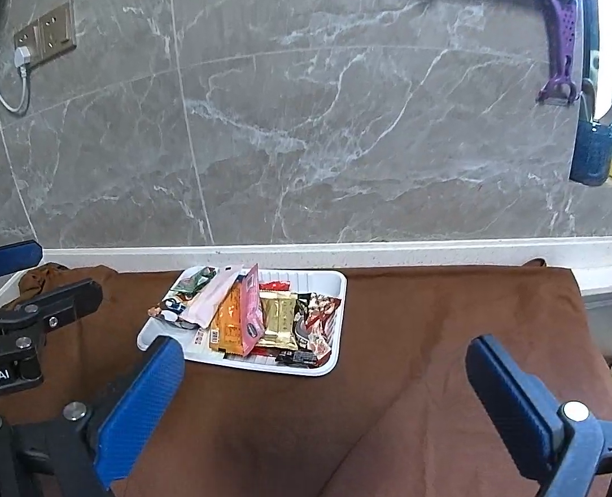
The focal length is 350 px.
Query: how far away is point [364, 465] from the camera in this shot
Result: approx. 29.6 cm
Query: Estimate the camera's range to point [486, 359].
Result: approx. 9.1 cm
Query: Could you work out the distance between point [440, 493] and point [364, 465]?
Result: approx. 8.5 cm
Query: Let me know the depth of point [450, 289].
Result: approx. 49.6 cm
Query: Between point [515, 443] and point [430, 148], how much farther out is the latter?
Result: approx. 37.7 cm
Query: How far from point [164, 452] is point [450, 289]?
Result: approx. 45.7 cm
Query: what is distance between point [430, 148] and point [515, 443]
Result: approx. 44.0 cm
